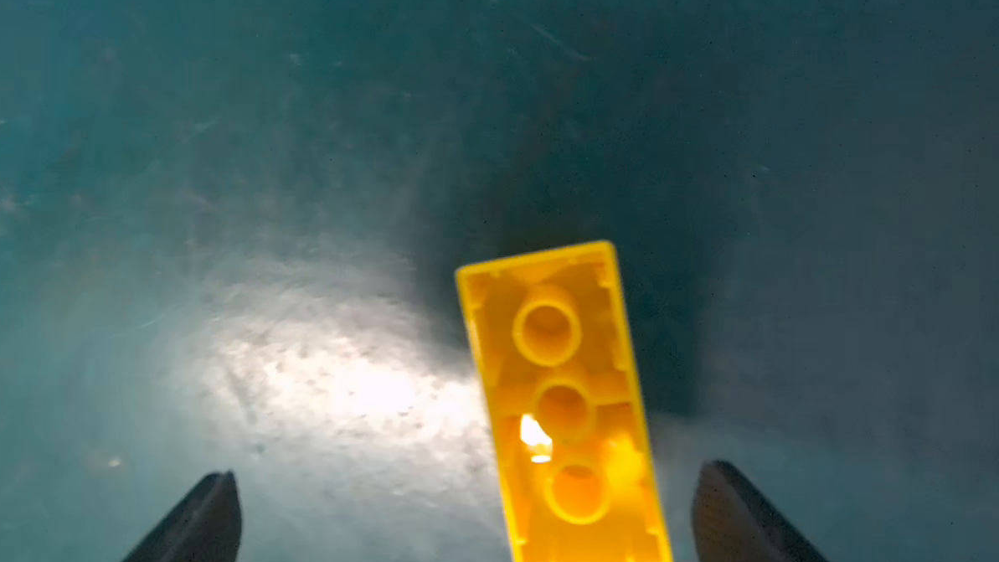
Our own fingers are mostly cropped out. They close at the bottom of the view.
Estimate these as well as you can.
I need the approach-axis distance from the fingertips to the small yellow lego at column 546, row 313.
Something like 0.036 meters.
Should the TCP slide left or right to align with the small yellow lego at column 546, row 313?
The answer is right.
